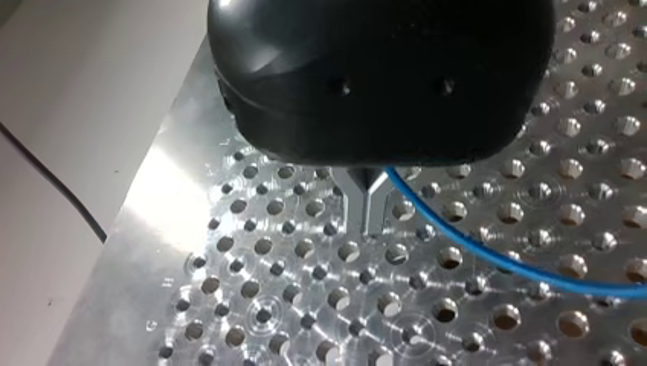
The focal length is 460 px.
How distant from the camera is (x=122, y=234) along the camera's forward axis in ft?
0.78

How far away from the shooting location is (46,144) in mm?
1589

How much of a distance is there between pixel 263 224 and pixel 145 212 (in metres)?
0.07

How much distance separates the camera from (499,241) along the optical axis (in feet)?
0.56

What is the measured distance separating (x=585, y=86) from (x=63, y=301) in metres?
1.26

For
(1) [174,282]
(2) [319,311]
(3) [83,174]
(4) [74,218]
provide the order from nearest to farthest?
1. (2) [319,311]
2. (1) [174,282]
3. (4) [74,218]
4. (3) [83,174]

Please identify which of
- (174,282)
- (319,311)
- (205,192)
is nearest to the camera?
(319,311)

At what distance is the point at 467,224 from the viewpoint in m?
0.18

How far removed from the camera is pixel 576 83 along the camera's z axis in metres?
0.20

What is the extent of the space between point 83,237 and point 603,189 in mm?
1313

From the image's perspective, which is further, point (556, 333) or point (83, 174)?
point (83, 174)

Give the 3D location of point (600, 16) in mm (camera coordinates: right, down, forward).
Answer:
(123, -80, 210)

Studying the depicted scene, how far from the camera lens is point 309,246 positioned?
0.649ft

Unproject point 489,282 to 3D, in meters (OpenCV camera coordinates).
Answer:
(0.058, 0.032, 0.166)

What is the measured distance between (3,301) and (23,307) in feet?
0.25

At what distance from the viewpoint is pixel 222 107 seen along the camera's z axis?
26.4 cm

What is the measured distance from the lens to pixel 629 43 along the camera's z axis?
197mm

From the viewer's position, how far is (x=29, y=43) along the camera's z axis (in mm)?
2006

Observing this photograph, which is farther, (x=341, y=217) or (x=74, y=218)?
(x=74, y=218)

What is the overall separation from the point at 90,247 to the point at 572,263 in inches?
50.02

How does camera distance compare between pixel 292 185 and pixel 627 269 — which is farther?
pixel 292 185

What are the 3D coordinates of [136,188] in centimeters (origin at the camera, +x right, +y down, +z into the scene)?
(-10.3, -0.3, 25.1)

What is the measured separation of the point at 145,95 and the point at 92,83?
0.30 m
